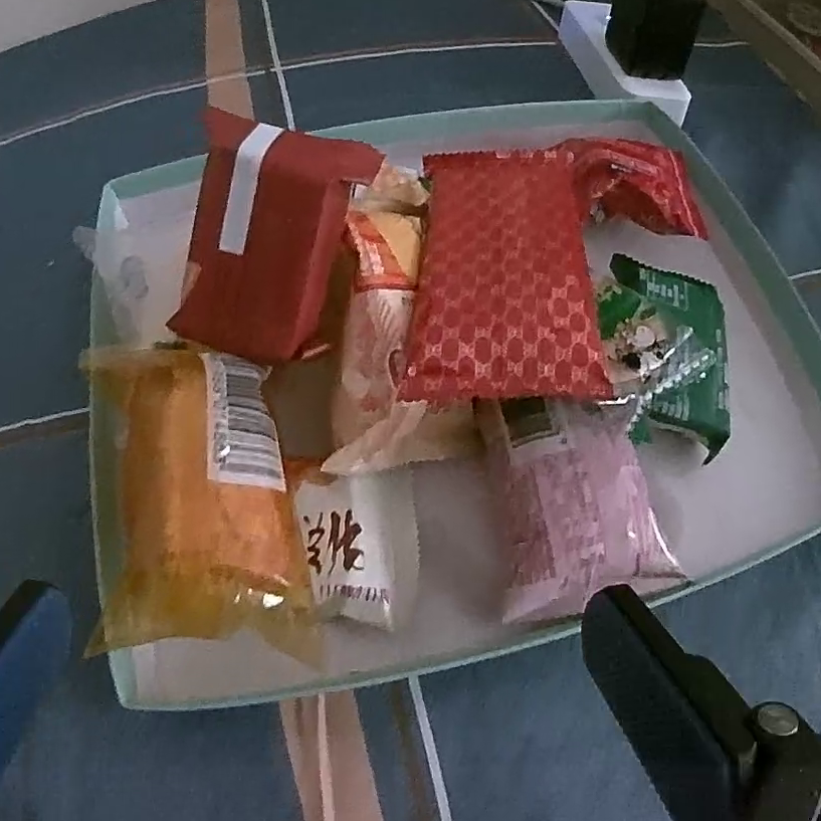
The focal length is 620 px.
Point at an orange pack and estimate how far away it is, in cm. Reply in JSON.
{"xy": [200, 491], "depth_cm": 15.6}
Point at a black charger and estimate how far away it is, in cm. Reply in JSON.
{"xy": [647, 19], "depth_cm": 24.6}
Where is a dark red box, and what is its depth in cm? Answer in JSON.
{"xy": [275, 245], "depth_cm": 17.2}
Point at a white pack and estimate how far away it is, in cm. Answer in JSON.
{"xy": [361, 552], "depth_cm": 18.9}
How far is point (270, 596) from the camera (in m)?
0.156
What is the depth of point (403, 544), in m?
0.194
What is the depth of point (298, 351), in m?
0.182
